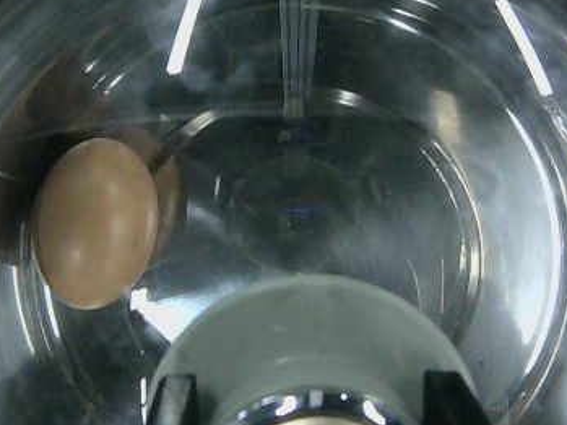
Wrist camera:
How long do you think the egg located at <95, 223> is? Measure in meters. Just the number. 0.06
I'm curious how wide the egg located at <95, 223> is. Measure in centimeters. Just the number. 4
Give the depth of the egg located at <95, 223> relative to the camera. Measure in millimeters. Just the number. 243
